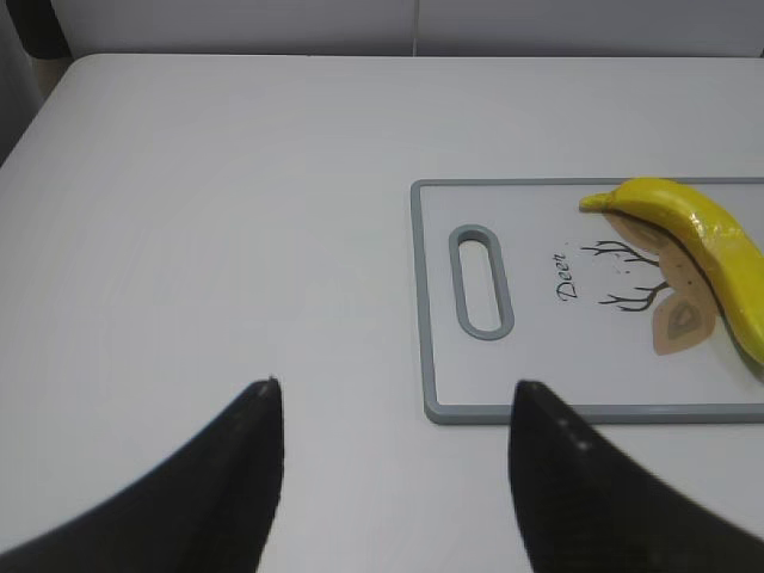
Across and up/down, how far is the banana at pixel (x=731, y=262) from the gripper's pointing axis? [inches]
9 in to the right / 3 in down
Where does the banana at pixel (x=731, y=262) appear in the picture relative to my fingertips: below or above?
above
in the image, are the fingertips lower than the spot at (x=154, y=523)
no
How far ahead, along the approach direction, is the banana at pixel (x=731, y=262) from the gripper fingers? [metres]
0.29 m
